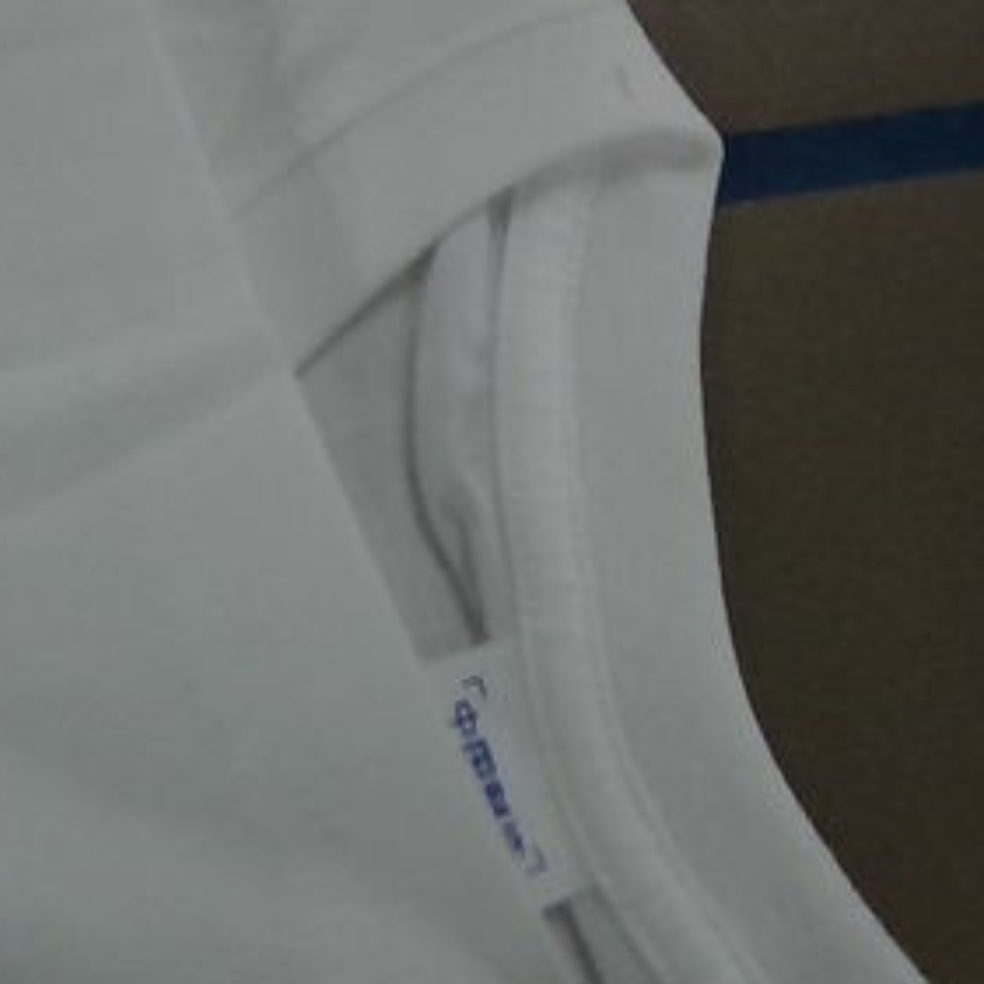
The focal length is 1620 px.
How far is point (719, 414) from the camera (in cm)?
21.5
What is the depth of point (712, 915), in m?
0.190
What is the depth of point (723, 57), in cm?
23.1
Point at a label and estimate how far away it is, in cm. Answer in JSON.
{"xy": [481, 691], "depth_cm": 19.6}
